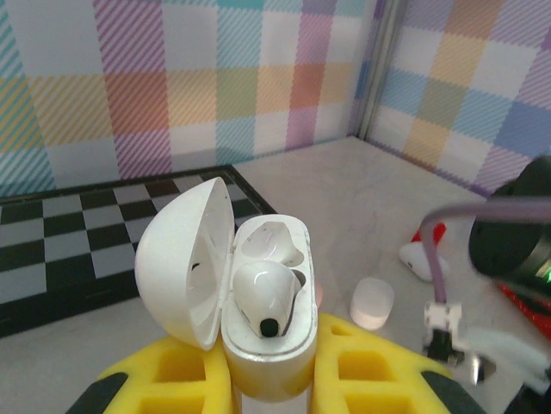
In reality, the white earbud at pixel <267, 286> is 0.013 metres wide.
A grasp on the charging case at pixel <190, 254> requires a jaw opening of about 0.041 metres.
